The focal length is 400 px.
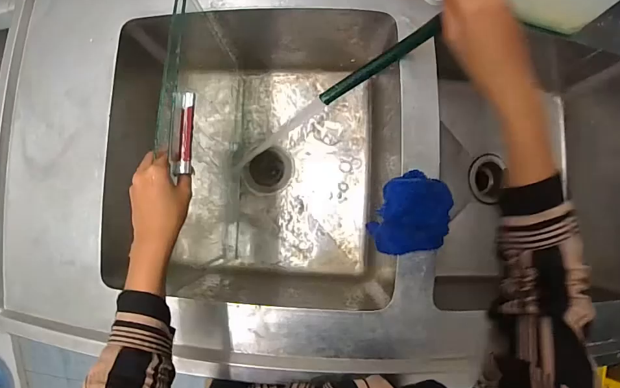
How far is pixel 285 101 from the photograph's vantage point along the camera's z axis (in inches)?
33.55

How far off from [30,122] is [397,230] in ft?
2.08

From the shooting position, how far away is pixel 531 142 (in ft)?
1.00

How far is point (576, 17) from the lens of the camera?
0.47 m

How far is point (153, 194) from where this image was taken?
0.41 metres

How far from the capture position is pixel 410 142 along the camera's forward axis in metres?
0.56

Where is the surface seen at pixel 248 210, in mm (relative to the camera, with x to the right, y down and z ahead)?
(-133, 35, 862)

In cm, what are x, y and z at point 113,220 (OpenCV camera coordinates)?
(-30.9, 4.3, 57.5)

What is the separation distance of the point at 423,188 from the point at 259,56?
0.48 m

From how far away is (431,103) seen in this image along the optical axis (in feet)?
1.84

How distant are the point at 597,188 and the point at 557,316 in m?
0.72

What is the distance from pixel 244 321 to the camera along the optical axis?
55.2 centimetres

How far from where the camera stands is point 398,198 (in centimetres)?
54.3

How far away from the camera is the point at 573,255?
0.30m

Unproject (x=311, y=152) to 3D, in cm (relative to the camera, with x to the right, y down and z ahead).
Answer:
(0.4, -9.0, 85.8)
